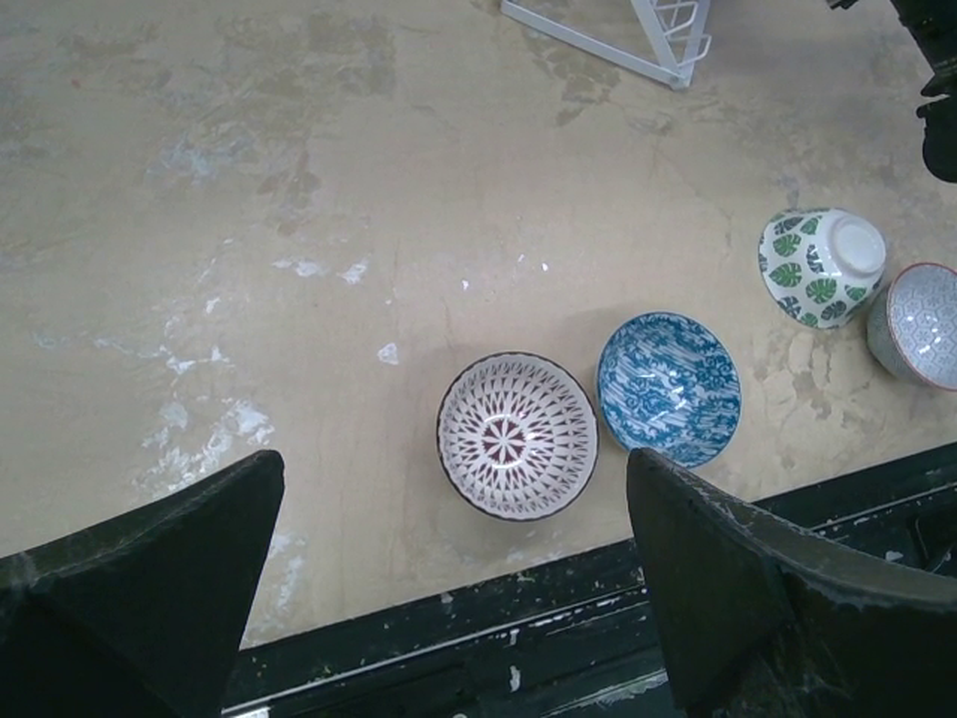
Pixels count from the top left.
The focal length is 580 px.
gripper to the blue bowl at (x=669, y=388): go left or go right?
Answer: right
How far must I push the gripper forward so the fingertips line up with the blue bowl at (x=669, y=388)? Give it in cm. No need to be exact. Don't use digits.
Answer: twenty-three centimetres
